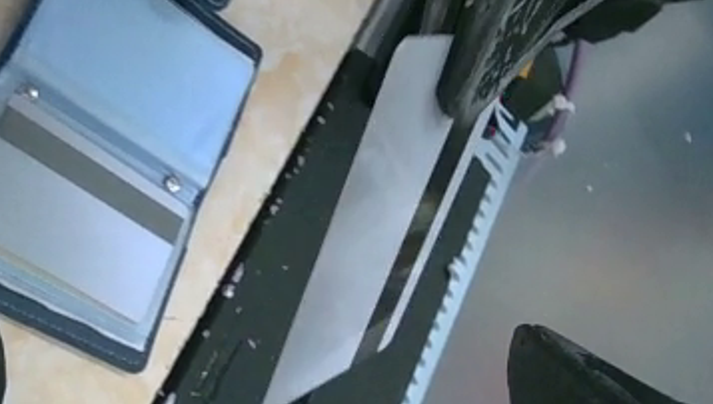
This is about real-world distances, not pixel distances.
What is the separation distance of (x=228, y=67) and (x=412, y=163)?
20.9 cm

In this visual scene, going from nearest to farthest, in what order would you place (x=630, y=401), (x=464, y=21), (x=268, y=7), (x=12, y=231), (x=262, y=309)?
(x=630, y=401) → (x=464, y=21) → (x=12, y=231) → (x=262, y=309) → (x=268, y=7)

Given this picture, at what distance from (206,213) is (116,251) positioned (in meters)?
0.06

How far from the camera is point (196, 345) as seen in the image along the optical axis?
0.36m

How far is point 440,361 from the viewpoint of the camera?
0.46 m

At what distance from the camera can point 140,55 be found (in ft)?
1.14

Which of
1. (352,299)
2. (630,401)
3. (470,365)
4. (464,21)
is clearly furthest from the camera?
(470,365)

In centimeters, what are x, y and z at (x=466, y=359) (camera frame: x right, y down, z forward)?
(5.8, 8.5, 47.3)

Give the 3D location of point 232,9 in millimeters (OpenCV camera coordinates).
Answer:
(-58, -89, 401)

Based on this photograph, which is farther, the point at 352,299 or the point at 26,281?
the point at 26,281

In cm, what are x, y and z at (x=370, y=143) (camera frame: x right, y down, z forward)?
(0.2, -1.2, 18.5)

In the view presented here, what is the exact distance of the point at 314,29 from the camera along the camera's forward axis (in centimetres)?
43.5

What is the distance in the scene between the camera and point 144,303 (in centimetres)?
33.4

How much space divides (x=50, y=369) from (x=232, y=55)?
15.7 cm

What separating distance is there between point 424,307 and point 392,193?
0.27 meters

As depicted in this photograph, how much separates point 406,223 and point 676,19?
55.5cm

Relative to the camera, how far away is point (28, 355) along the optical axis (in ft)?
1.02

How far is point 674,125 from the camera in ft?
2.17

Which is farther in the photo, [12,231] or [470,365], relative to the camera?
[470,365]

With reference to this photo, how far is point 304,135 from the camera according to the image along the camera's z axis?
42.5cm

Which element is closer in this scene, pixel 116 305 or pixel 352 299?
pixel 352 299

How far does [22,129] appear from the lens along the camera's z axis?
30.9 centimetres

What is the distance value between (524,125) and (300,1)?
0.17 m
